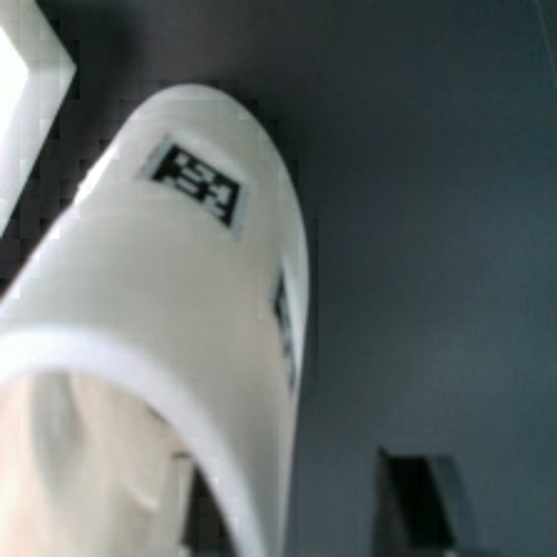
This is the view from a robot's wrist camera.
sensor-to-spot at (493, 249) distance: 0.159m
sensor-to-spot at (180, 65) distance: 0.145m
sensor-to-spot at (471, 341) distance: 0.165m
sensor-to-spot at (344, 314) distance: 0.163m
sensor-to-spot at (520, 364) distance: 0.167m
sensor-to-spot at (498, 197) distance: 0.155m
measured depth of the spot at (468, 491): 0.178m
distance from the spot at (344, 314) to the spot at (468, 491): 0.075m
